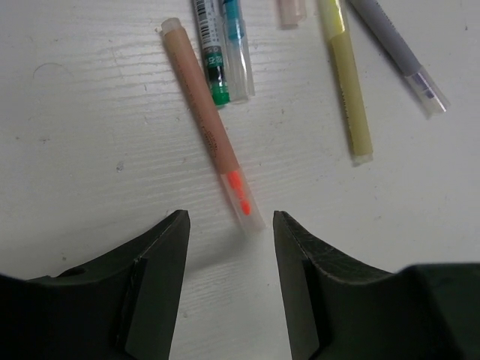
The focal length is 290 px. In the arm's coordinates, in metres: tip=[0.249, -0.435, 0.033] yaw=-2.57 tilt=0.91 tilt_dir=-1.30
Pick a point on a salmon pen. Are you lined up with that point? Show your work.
Salmon pen: pixel (206, 124)
Where the gripper would land if lowered vertically: (220, 211)
Error right in the picture: about -0.010 m
Error up in the picture: about 0.048 m
Picture right, in the arm's axes = (cos(yaw), sin(yaw)) = (cos(-2.57), sin(-2.57)) = (-0.841, -0.541)
Picture up, in the arm's axes = (-sin(yaw), cos(yaw)) = (0.541, -0.841)
Move = error right * picture right + error up * picture up = -0.010 * (-0.841, -0.541) + 0.048 * (0.541, -0.841) = (0.034, -0.035) m
Goal = tip + move = (0.249, -0.435) + (0.034, -0.035) = (0.283, -0.470) m
Distance to move = sqrt(0.034^2 + (-0.035)^2) = 0.049 m
Lined up (within 0.02 m)? 0.049 >= 0.02, so no
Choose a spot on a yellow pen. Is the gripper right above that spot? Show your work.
Yellow pen: pixel (347, 91)
Where the gripper would land if lowered vertically: (220, 211)
Error right in the picture: about 0.080 m
Error up in the picture: about 0.073 m
Picture right, in the arm's axes = (cos(yaw), sin(yaw)) = (cos(-2.57), sin(-2.57)) = (-0.841, -0.541)
Picture up, in the arm's axes = (-sin(yaw), cos(yaw)) = (0.541, -0.841)
Move = error right * picture right + error up * picture up = 0.080 * (-0.841, -0.541) + 0.073 * (0.541, -0.841) = (-0.028, -0.105) m
Goal = tip + move = (0.249, -0.435) + (-0.028, -0.105) = (0.221, -0.540) m
Distance to move = sqrt((-0.028)^2 + (-0.105)^2) = 0.109 m
Lined up (within 0.02 m)? 0.109 >= 0.02, so no
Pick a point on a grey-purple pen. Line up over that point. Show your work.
Grey-purple pen: pixel (394, 49)
Where the gripper would land if lowered vertically: (220, 211)
Error right in the picture: about 0.116 m
Error up in the picture: about 0.103 m
Picture right, in the arm's axes = (cos(yaw), sin(yaw)) = (cos(-2.57), sin(-2.57)) = (-0.841, -0.541)
Picture up, in the arm's axes = (-sin(yaw), cos(yaw)) = (0.541, -0.841)
Move = error right * picture right + error up * picture up = 0.116 * (-0.841, -0.541) + 0.103 * (0.541, -0.841) = (-0.042, -0.149) m
Goal = tip + move = (0.249, -0.435) + (-0.042, -0.149) = (0.207, -0.584) m
Distance to move = sqrt((-0.042)^2 + (-0.149)^2) = 0.155 m
Lined up before the move (within 0.02 m)? 0.155 >= 0.02, so no
